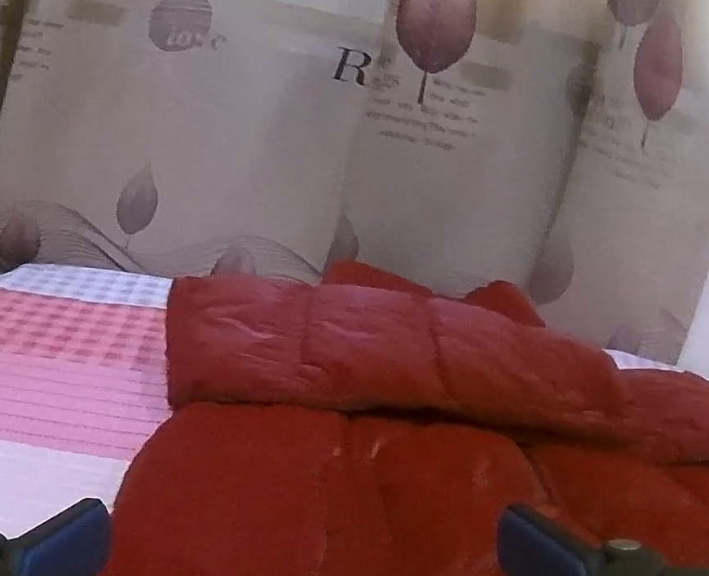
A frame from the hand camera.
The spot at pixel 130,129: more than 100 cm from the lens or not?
No.

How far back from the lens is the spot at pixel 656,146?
66.4 cm.

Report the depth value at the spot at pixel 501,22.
66.9 cm.

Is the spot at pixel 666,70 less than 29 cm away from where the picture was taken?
No.

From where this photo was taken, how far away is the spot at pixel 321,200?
73.8 cm.

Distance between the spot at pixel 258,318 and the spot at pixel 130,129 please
39.9 cm.

